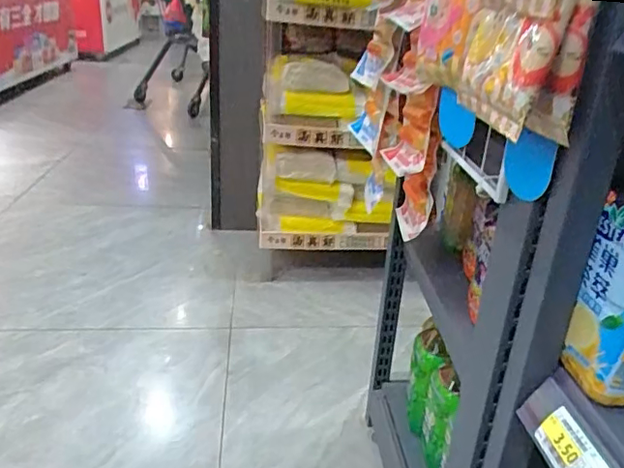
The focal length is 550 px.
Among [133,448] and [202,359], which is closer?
[133,448]

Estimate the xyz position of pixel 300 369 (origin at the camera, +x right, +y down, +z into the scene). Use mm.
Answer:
(-25, 302, 1222)

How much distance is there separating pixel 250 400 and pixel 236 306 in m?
0.374

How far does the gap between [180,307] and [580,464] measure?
3.851ft

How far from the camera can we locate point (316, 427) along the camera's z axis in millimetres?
1054

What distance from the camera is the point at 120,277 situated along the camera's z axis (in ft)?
5.066

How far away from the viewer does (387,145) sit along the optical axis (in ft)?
2.517

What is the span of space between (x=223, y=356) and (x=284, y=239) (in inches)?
14.55

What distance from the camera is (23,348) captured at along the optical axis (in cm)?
127.7

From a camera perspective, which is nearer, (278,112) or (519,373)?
(519,373)

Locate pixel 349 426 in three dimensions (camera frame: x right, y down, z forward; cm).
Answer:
(7.4, 37.5, 106.5)

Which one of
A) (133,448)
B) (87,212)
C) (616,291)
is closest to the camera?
(616,291)

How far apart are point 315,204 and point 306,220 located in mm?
54

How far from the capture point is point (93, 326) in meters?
1.351

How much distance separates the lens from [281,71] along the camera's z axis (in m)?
1.321

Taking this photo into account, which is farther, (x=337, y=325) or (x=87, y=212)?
(x=87, y=212)

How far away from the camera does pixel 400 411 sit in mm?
973

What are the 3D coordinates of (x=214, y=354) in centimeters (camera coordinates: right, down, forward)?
(-22.4, 27.8, 128.4)

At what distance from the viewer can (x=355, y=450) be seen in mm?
1013

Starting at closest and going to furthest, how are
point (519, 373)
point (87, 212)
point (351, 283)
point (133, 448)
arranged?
point (519, 373), point (133, 448), point (351, 283), point (87, 212)

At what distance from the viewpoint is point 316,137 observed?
136.0 cm

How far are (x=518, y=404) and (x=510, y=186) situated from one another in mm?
195

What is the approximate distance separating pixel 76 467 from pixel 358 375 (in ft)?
1.842
